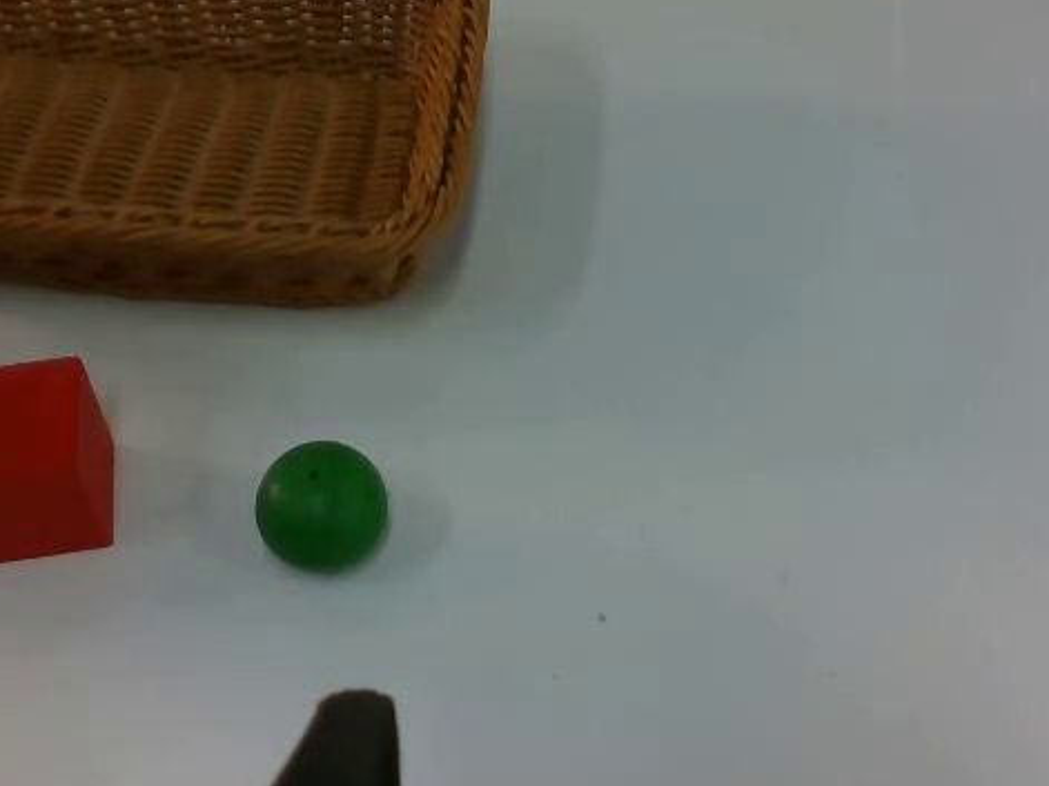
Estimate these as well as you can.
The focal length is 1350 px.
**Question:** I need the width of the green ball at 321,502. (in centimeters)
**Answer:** Best guess: 4.4 centimeters.

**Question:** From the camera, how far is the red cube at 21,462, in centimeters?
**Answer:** It's 43.4 centimeters away.

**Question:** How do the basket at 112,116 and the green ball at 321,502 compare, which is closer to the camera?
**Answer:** The green ball is closer to the camera.

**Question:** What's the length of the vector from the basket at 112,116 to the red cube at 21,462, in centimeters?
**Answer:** roughly 22.6 centimeters

